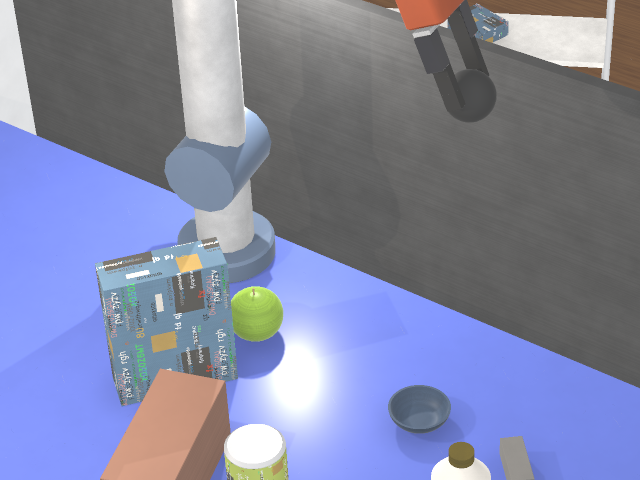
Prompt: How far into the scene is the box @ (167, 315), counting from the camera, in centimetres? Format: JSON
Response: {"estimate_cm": 216}

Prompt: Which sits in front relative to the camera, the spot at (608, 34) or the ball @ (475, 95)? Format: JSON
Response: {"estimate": "ball @ (475, 95)"}

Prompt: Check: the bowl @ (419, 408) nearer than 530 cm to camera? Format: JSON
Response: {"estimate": true}

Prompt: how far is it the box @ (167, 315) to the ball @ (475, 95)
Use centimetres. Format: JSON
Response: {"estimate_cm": 48}

